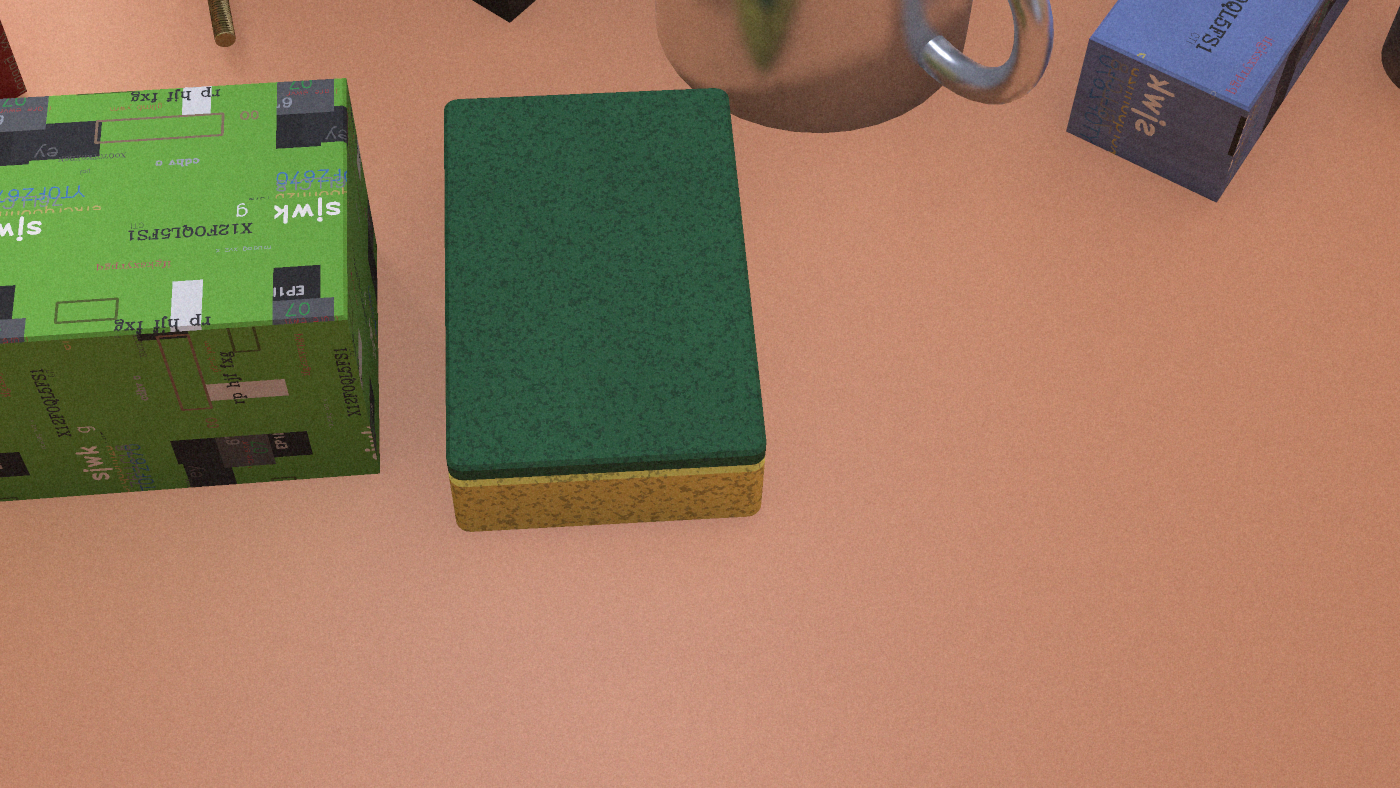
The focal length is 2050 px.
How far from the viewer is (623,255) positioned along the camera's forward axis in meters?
0.504

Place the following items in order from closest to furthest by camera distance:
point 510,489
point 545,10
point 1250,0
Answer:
point 510,489
point 1250,0
point 545,10

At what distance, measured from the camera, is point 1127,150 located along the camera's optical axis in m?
0.561

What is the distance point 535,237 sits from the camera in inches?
19.95

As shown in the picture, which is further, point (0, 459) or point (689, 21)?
point (689, 21)

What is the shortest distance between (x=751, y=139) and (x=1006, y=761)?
19.2 cm

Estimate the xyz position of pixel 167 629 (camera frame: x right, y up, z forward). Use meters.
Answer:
(-0.124, -0.055, 0.479)

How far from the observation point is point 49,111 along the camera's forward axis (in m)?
0.481

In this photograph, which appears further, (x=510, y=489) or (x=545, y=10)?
(x=545, y=10)

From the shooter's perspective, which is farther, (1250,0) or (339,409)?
(1250,0)

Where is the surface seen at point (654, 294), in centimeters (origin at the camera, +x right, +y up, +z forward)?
(-1.1, 2.4, 49.8)

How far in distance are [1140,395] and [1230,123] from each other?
7.6 centimetres

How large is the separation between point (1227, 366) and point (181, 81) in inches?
11.65

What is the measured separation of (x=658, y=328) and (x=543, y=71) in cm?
12.0

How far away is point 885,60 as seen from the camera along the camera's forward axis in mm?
549

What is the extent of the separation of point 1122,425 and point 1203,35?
10.8cm

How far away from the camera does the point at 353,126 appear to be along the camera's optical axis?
0.499 m

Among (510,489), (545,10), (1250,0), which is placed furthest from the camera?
(545,10)

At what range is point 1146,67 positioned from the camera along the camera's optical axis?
0.534 meters

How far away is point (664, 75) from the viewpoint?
0.579 meters

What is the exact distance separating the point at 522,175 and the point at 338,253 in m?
0.073

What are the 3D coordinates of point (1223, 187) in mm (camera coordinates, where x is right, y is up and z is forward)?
(141, 56, 553)

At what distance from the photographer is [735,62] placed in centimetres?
55.4
